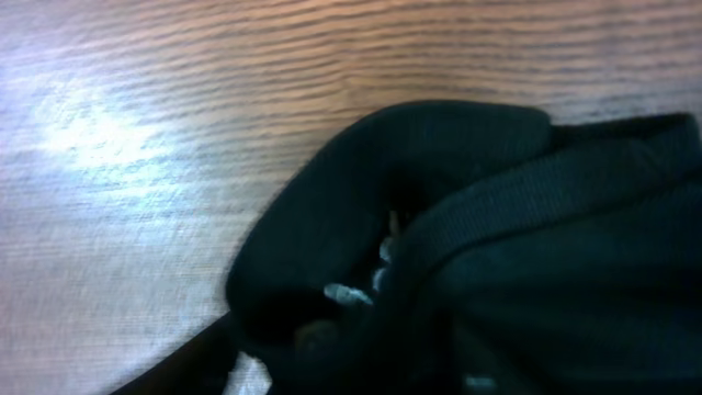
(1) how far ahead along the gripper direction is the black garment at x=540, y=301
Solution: approx. 1.0 cm
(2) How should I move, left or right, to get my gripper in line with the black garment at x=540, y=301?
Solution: right
